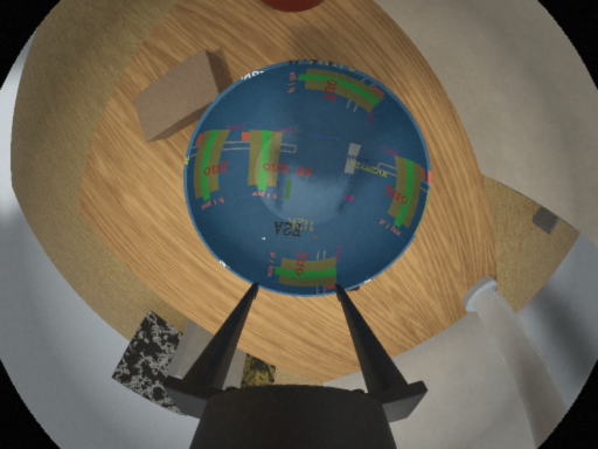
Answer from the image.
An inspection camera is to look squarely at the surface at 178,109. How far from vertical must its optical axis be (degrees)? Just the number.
0
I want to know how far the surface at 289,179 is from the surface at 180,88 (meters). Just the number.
0.14
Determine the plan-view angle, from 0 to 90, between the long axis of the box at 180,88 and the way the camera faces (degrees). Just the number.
70
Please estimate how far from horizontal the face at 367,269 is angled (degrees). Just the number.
84
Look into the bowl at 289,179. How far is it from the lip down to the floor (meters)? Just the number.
0.07
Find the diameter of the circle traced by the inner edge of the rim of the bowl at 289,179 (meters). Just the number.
0.19
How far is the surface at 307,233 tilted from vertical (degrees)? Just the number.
54
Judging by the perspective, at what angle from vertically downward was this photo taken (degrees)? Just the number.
28
